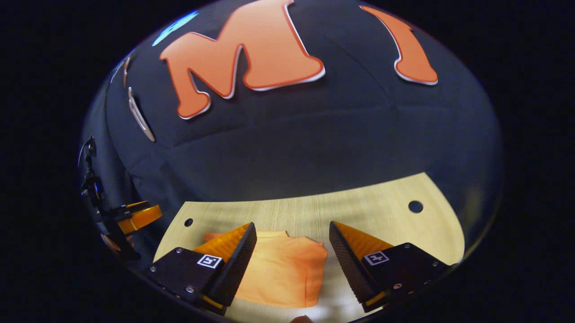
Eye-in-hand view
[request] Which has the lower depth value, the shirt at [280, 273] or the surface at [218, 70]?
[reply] The nearer one is the surface at [218, 70].
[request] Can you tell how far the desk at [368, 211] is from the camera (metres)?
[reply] It's roughly 0.358 metres from the lens.
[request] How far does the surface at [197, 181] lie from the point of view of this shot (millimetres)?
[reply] 483 millimetres, roughly.
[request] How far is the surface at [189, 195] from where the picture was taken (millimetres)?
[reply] 570 millimetres, roughly.
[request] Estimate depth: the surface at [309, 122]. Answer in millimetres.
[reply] Approximately 281 millimetres.
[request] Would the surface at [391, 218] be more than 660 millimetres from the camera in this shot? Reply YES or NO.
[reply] NO
